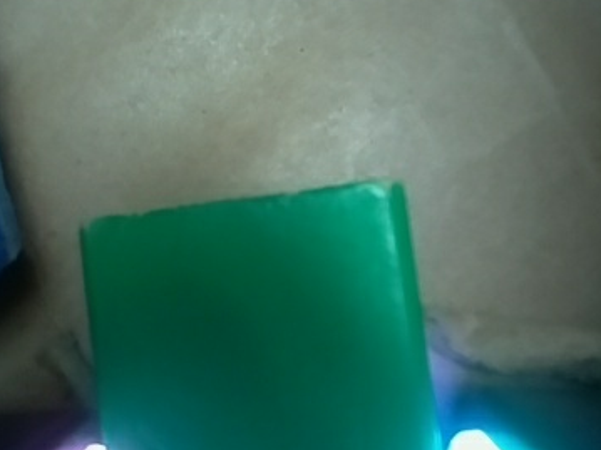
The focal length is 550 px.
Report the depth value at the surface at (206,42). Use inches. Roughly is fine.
Estimated at 3 in.

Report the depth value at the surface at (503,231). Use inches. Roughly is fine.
Estimated at 3 in.

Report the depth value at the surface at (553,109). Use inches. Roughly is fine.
Estimated at 3 in.

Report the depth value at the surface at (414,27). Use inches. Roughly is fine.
Estimated at 3 in.

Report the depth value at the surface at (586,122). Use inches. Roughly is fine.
Estimated at 3 in.

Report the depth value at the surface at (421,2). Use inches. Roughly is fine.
Estimated at 3 in.

